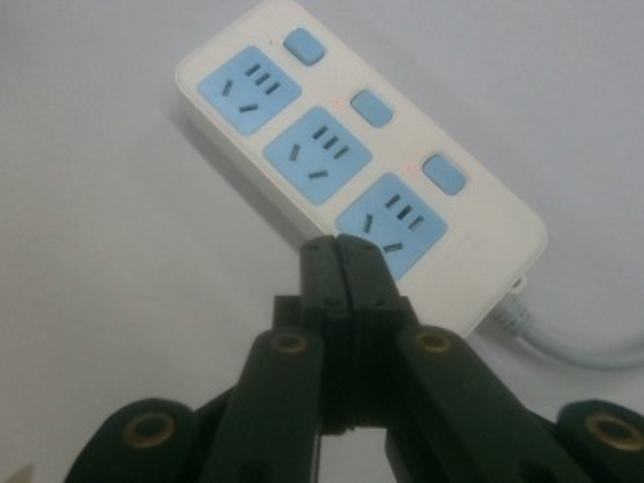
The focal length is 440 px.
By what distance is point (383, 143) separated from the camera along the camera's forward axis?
18.8 cm

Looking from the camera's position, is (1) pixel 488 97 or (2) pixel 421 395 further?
(1) pixel 488 97

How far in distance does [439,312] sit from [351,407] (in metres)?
0.096

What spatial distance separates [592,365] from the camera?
7.30 inches

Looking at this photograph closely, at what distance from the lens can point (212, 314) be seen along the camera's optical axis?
0.189 m

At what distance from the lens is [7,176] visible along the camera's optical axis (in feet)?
0.645

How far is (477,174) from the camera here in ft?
0.617

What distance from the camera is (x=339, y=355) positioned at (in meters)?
0.082

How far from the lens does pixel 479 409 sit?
0.191ft

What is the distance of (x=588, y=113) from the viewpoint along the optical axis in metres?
0.237

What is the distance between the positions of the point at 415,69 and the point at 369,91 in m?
0.055

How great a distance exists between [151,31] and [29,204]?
0.357 ft

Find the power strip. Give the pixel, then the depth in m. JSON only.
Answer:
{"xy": [355, 151], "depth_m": 0.185}

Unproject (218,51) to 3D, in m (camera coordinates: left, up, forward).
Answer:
(0.047, 0.085, 0.193)

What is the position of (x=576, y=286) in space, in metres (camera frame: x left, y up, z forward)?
(-0.118, -0.021, 0.210)

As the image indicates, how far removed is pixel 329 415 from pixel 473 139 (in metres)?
0.183

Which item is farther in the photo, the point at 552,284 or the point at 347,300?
the point at 552,284

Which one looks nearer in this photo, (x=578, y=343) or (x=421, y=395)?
(x=421, y=395)
